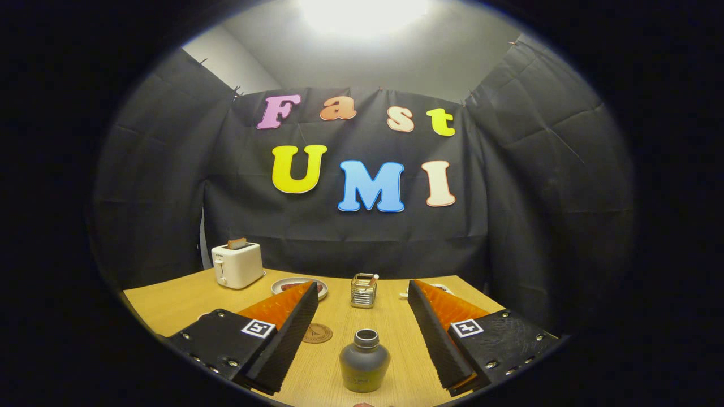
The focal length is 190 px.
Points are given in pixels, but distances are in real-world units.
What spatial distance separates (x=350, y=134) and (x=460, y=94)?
3.769 feet

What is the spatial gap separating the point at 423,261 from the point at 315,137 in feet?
3.181

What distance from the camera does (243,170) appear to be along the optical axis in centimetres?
95.8

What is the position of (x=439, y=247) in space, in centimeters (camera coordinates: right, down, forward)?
(34.7, 20.2, 82.3)

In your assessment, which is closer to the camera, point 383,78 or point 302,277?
point 302,277

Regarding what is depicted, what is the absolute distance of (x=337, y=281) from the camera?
0.680 meters

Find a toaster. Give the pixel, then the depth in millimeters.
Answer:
[237, 264], 525 millimeters

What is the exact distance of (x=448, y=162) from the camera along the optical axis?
0.894 meters

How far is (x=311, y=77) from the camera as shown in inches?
60.32

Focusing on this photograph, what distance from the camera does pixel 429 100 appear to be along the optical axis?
3.267 feet

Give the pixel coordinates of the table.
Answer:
(169, 305)

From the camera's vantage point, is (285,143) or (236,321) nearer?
(236,321)

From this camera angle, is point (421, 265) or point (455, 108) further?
point (455, 108)

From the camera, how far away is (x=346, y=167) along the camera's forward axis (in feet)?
3.087

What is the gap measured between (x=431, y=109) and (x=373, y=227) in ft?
3.065

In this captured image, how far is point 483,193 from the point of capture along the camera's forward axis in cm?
81.3

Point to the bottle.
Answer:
(364, 362)

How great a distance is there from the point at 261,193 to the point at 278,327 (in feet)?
3.407

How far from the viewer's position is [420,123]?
96.9 cm

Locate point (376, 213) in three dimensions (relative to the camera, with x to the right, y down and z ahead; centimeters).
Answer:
(5.1, 1.6, 90.0)
